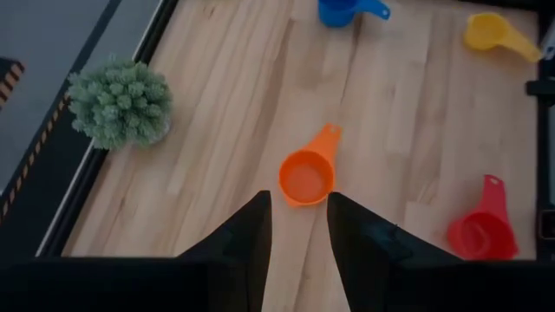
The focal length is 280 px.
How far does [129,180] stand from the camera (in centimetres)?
48.9

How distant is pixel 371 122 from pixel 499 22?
0.302 m

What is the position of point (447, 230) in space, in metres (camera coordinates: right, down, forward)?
(0.263, 0.113, 0.437)

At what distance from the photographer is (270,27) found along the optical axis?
1.868 ft

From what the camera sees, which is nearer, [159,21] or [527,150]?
[527,150]

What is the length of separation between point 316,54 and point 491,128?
1.107 feet

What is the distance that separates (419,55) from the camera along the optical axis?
533 millimetres

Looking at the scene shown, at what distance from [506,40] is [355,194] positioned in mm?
393

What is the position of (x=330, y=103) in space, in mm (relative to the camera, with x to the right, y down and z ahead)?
(94, -101, 512)

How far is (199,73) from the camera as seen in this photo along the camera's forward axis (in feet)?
1.791

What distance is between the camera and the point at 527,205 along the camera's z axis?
0.442 meters

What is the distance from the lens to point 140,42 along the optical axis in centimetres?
56.1

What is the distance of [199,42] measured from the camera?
56.7 cm

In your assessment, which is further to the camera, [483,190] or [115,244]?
[115,244]

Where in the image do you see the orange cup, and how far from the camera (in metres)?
[307, 177], 0.466 metres

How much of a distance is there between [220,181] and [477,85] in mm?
494

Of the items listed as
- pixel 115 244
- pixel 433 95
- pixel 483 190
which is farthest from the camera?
pixel 433 95

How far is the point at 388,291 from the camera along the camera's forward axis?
0.206 feet
